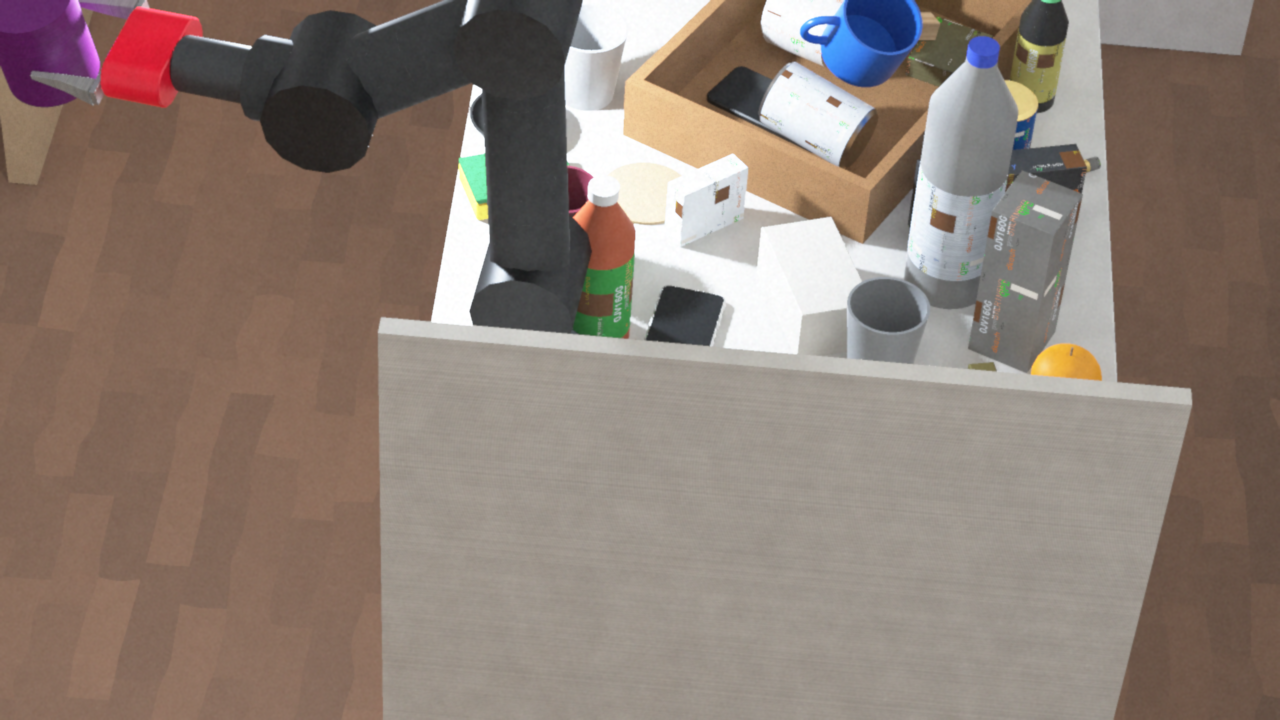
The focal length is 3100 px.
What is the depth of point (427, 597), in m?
2.963
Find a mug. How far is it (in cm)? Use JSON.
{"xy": [866, 39], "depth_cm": 337.8}
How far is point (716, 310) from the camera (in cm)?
315.6
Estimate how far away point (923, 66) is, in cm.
342.7
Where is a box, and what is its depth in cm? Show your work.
Position in the image: (706, 200)
Opposite edges: (666, 218), (746, 182)
Size in the image = √((746 - 666)² + (218 - 182)²) = 88 px
True size ≈ 9.3 cm
Distance from the camera = focal length · true size / size in the image = 3100 · 9.3 / 88 = 327.6 cm
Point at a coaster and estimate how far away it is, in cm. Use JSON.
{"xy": [644, 191], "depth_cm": 328.6}
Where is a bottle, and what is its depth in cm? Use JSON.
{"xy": [606, 263], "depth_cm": 302.5}
